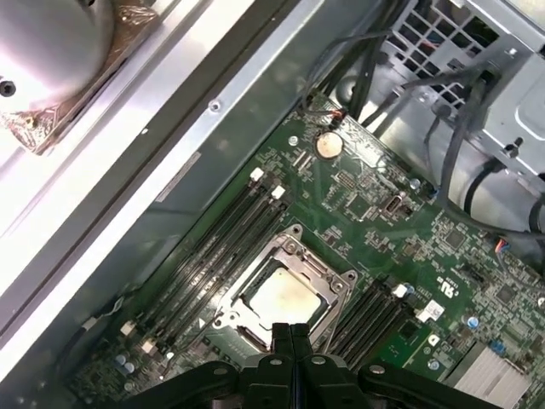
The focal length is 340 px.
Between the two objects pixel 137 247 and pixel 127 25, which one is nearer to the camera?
pixel 137 247

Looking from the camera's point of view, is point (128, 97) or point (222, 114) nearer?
point (222, 114)

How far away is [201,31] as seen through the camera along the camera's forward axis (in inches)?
11.46

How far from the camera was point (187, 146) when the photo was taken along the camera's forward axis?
116 mm

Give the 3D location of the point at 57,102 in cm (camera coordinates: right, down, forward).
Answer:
(-17.8, -8.8, 27.9)

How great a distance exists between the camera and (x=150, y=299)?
260mm

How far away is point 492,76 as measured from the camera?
0.202 metres

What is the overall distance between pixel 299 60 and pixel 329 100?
0.082m

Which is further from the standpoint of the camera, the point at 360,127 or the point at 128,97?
the point at 128,97

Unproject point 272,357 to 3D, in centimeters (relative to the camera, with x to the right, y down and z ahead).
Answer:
(0.1, 5.1, 11.5)

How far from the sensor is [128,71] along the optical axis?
29.1 cm

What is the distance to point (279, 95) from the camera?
0.208 metres

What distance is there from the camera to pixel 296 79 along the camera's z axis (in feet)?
0.707

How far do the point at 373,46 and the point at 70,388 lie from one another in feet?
1.181

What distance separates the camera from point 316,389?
0.094 meters

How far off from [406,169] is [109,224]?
21.9cm

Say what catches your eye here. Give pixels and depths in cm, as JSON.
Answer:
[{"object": "cpu cover", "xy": [323, 269], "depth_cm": 25.5}]
